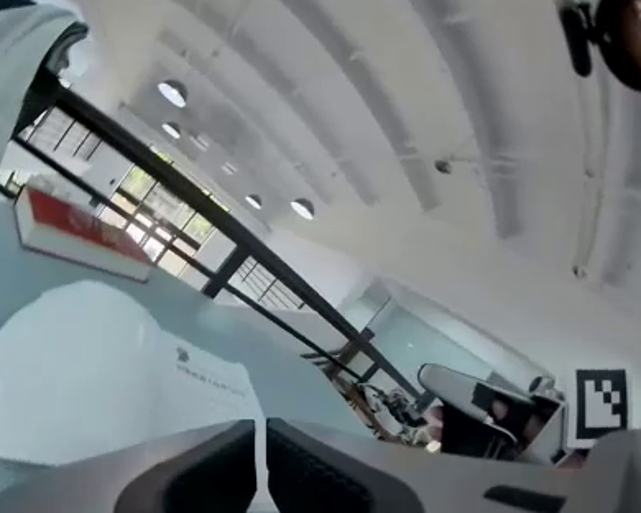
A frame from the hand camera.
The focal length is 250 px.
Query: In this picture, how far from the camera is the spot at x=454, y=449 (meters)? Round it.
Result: Around 0.19 meters
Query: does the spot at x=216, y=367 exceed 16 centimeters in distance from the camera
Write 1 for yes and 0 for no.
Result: 1
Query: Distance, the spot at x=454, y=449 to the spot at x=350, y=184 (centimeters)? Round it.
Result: Around 608 centimeters
